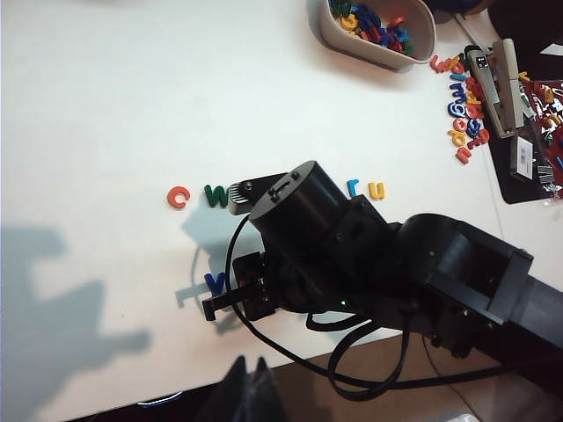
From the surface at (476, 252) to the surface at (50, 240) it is 368mm.
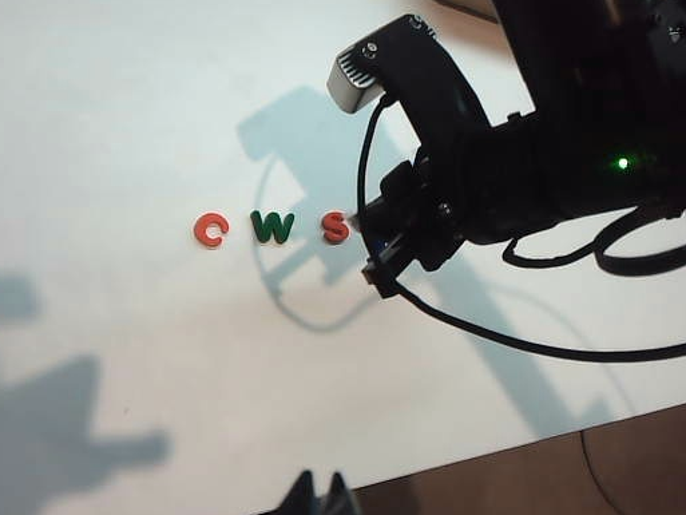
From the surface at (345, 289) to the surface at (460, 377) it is 123mm.
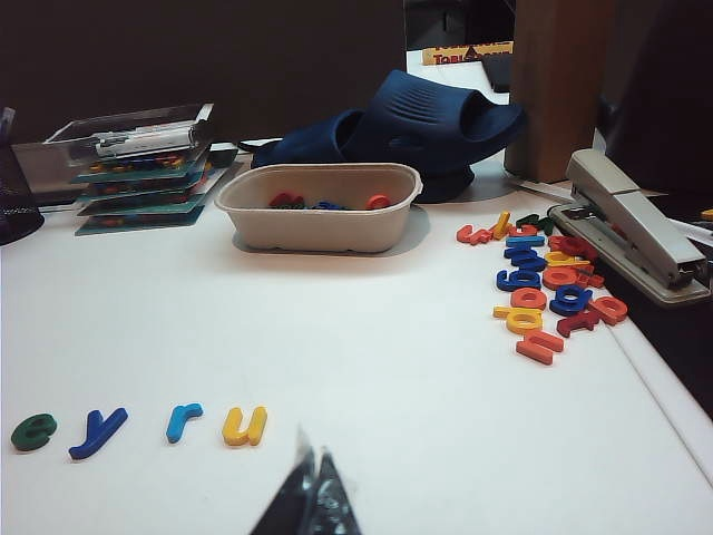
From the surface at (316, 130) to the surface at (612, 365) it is 399mm.
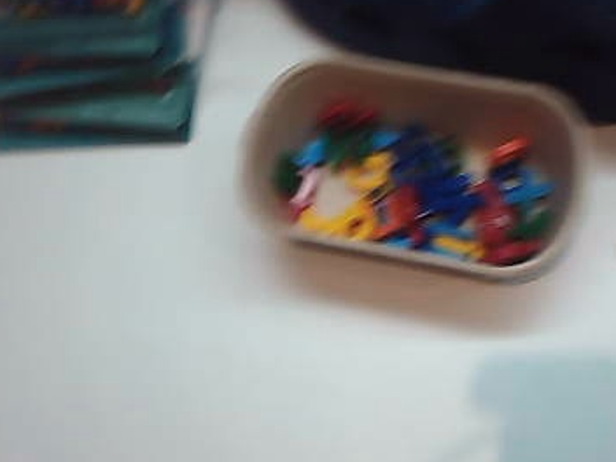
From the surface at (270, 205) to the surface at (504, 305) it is 147mm.
